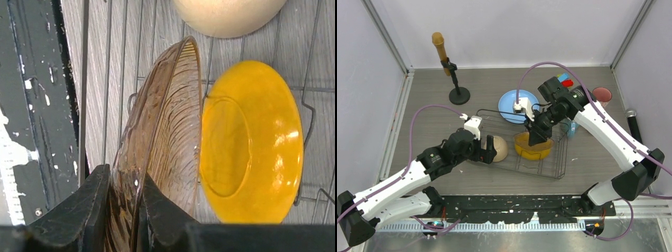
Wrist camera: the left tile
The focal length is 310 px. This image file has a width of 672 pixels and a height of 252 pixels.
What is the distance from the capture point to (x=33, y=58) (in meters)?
0.380

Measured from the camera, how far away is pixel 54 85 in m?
0.381

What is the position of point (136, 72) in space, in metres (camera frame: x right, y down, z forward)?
(-0.037, -0.061, 0.359)

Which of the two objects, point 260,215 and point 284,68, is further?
point 284,68

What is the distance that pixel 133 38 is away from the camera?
1.169 ft

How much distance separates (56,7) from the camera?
14.54 inches

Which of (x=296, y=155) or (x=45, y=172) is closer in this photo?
(x=296, y=155)

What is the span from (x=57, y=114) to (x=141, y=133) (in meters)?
0.290

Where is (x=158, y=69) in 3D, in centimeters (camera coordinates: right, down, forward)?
(-0.5, -2.7, 15.1)

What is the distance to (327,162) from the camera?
342 millimetres

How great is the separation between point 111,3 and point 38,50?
0.111 meters

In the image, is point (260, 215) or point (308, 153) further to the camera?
point (308, 153)

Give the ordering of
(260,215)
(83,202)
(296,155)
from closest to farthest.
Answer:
(83,202) → (296,155) → (260,215)

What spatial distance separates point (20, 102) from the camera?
0.389 m

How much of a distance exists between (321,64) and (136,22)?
0.645 feet

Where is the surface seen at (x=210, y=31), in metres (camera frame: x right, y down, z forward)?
(0.038, -0.087, 0.297)

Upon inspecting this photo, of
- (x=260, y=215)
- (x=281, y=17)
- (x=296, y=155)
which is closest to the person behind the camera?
(x=296, y=155)

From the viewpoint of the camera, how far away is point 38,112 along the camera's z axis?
390mm

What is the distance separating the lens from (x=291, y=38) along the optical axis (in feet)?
1.083

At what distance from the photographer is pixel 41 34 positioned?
1.226ft

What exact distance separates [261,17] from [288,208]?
16.0 centimetres

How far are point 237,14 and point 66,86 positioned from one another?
0.718ft

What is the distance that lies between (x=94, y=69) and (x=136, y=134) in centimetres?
26.3
